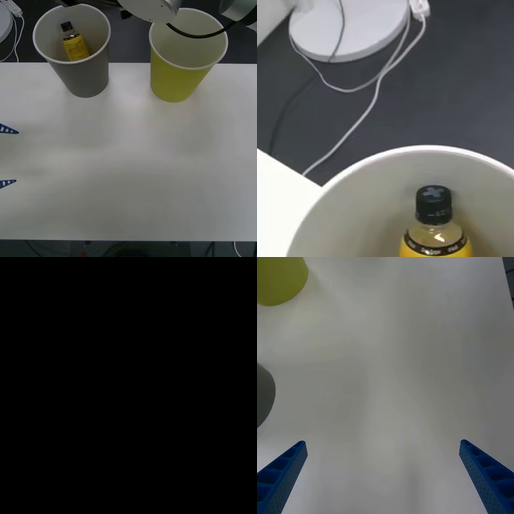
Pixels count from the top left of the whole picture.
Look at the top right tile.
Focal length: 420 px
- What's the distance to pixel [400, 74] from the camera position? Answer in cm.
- The camera is 164.3cm from pixel [400, 74].
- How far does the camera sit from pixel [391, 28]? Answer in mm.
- Around 1755mm.
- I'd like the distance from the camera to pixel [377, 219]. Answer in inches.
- Close to 15.1in.
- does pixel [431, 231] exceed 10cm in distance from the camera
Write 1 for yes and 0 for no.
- 1
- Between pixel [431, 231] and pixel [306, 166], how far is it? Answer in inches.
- Looks like 45.7in.
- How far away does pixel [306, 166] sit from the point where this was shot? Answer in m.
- About 1.458m from the camera.
